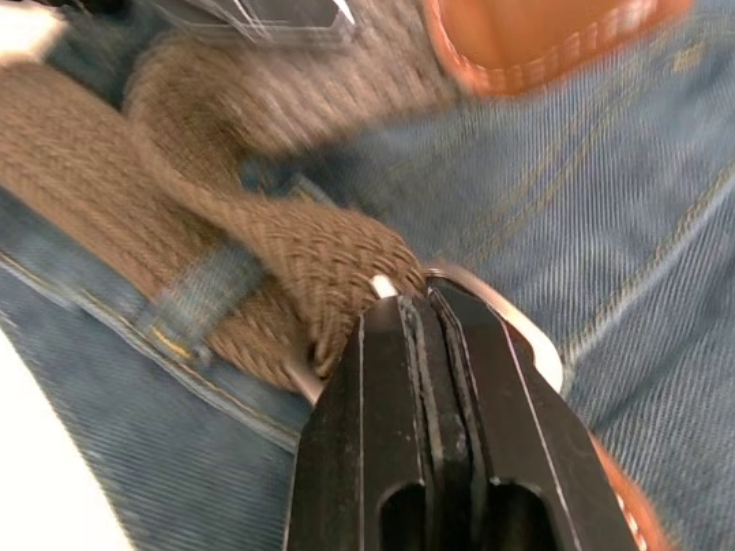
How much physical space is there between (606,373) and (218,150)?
0.322 ft

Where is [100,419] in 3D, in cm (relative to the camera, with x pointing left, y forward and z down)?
(6.6, 13.5, 3.5)

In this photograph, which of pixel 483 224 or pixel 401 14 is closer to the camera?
pixel 401 14

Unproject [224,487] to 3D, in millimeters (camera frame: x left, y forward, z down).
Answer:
(31, 119, 46)

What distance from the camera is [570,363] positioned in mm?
120

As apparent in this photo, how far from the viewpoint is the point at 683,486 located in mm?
103

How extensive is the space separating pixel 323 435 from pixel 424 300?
31 millimetres

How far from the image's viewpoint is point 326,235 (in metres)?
0.102

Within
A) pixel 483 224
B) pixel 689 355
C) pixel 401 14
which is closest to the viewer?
pixel 401 14

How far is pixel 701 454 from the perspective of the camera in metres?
0.106

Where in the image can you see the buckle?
(512, 330)

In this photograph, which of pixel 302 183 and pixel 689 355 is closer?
pixel 689 355

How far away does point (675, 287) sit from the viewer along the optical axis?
0.403 ft

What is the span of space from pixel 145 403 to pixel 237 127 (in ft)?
0.231

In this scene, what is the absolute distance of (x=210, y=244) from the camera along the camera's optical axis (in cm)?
12.7

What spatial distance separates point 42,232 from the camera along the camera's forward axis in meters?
0.152

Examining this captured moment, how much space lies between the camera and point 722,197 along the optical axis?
0.132 metres
